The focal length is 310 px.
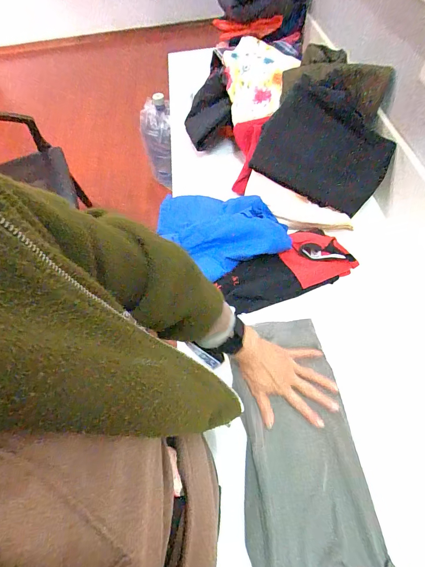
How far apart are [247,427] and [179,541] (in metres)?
0.258

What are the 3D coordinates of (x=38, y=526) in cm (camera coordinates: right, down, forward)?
(-6.9, 9.7, 12.2)

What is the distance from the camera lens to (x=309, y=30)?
0.918 meters

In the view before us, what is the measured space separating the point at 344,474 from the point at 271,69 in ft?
2.544

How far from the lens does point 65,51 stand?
6.565 feet

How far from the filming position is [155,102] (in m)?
1.385

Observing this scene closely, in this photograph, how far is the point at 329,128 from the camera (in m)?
0.627

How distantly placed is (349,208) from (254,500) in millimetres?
551

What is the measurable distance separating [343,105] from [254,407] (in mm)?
600

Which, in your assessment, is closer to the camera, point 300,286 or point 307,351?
point 307,351

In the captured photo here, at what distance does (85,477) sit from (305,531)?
38.1 centimetres

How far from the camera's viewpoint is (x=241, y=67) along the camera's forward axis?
700 mm

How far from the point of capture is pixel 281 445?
453 millimetres

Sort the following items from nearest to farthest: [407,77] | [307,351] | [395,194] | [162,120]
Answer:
[307,351] → [407,77] → [395,194] → [162,120]

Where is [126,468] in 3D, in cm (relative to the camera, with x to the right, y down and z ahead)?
(-4.7, 10.1, 16.7)

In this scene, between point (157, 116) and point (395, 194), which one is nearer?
point (395, 194)

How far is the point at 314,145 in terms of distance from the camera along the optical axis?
0.639 meters

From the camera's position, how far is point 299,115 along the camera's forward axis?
63.0 centimetres

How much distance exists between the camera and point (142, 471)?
17.6cm

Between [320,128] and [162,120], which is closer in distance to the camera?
[320,128]

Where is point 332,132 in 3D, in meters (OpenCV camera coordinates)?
(0.246, -0.311, 0.629)

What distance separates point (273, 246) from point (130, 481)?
48.2 cm

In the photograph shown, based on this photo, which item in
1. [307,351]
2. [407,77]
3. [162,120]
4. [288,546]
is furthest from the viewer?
[162,120]
